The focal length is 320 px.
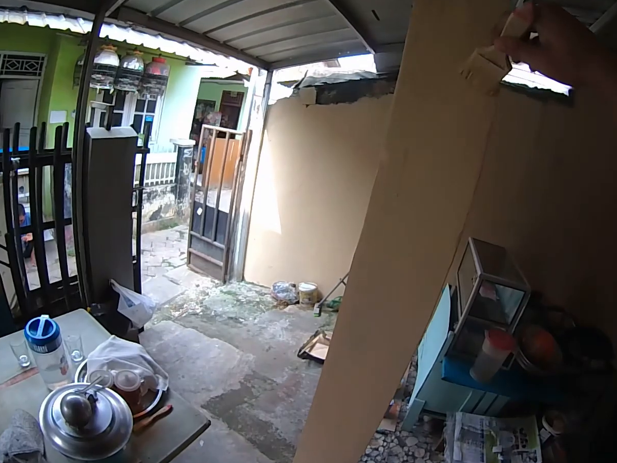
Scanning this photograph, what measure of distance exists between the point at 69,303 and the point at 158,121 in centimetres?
520.1

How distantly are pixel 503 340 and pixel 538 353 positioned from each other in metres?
0.27

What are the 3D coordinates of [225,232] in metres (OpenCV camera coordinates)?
(-1.055, 0.028, 3.938)

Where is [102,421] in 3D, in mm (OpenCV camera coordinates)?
(-511, 475, 542)

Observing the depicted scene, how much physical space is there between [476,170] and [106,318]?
7.149 feet

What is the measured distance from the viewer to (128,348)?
3.112 feet

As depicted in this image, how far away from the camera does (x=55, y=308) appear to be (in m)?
1.48

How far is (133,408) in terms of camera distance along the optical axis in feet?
2.57

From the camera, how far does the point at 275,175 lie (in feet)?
10.88

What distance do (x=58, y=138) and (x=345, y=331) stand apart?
1.73 m

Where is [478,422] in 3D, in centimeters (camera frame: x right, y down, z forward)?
(95.5, 114.4, 139.5)

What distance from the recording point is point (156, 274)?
13.969 ft

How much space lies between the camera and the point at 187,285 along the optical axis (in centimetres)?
405.3

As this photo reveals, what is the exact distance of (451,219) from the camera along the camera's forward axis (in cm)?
39.0

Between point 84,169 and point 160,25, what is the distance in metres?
1.13

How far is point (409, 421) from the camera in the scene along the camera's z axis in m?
1.75

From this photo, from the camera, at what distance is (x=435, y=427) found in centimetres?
179.4
